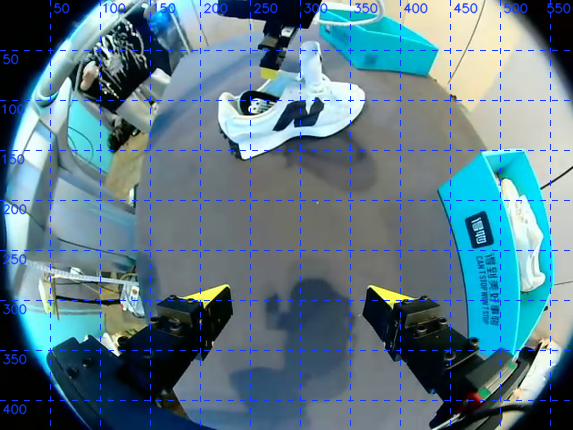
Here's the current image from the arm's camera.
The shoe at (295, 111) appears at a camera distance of 11 inches.
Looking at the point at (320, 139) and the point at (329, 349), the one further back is the point at (320, 139).
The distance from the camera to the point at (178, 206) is 12 inches.
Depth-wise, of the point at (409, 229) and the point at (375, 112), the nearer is the point at (409, 229).
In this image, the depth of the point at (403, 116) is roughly 14 inches.
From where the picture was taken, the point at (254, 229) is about 12 inches away.
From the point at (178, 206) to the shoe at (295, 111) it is 11 inches.
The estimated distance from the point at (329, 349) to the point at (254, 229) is 9 inches.
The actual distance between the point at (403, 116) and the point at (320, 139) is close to 9 inches.
